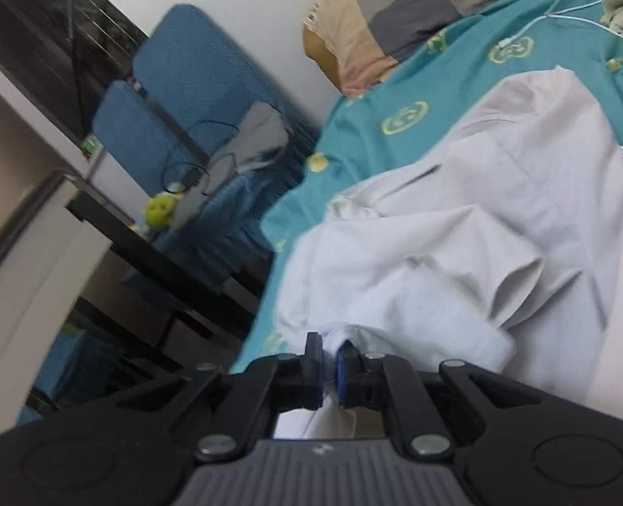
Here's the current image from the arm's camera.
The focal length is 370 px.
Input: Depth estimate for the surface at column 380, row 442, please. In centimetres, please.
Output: I'd say 5.7 cm.
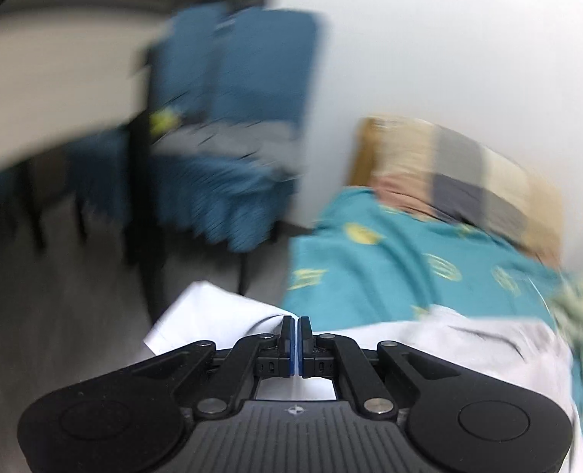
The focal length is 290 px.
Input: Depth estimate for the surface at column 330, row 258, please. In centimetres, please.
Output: I'd say 40.4 cm.
